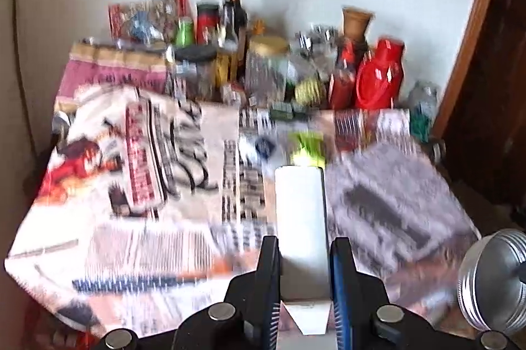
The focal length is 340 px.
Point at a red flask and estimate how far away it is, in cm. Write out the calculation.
Position in the image: (379, 79)
Edges: (358, 69), (402, 78)
Size in pixels = sqrt((402 - 358)**2 + (78 - 69)**2) = 45 px
Actual size ~ 10.4 cm
Distance from the camera = focal length * actual size / size in pixels = 340 * 10.4 / 45 = 78.6 cm
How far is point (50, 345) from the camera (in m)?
0.660
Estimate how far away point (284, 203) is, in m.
0.115
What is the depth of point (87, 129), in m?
0.562
